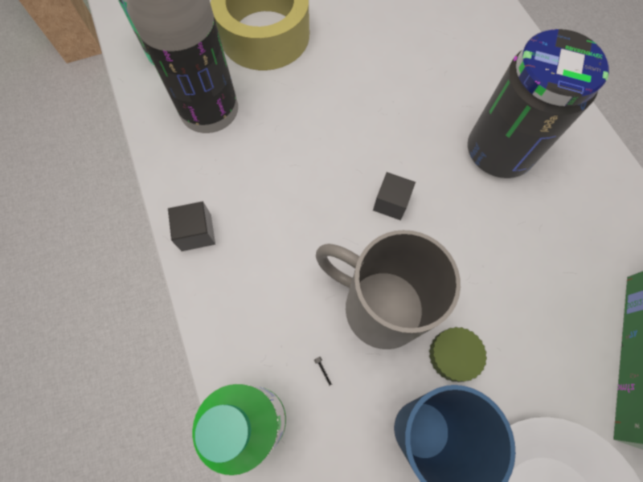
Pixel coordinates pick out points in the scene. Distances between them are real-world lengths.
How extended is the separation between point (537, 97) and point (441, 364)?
233 mm

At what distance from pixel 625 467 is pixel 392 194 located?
0.960 feet

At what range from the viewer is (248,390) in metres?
0.28

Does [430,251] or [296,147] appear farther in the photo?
[296,147]

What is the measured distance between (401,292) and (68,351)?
120.3cm

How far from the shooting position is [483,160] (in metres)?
0.43

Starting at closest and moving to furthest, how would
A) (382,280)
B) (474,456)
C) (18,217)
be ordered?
(474,456) < (382,280) < (18,217)

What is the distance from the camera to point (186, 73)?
1.238 ft

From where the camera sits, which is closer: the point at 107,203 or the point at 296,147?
the point at 296,147

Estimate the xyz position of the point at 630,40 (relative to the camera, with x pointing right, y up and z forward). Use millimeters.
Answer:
(1213, 787, 1659)

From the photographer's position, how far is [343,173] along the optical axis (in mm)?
447

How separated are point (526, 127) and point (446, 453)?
0.921ft

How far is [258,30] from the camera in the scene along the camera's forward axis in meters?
0.45

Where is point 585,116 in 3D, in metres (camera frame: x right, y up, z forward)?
(0.296, 0.140, 0.474)

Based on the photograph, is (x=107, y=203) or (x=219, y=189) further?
(x=107, y=203)

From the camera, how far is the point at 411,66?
0.50 m

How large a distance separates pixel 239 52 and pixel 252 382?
0.35 m

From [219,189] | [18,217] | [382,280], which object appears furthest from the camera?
[18,217]

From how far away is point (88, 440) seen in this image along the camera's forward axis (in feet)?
3.80

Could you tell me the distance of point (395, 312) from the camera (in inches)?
15.44

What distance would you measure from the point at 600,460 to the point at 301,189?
1.155 ft

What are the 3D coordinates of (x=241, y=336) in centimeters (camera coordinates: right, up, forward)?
(-7.3, -8.7, 38.8)

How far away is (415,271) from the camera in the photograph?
1.204 feet
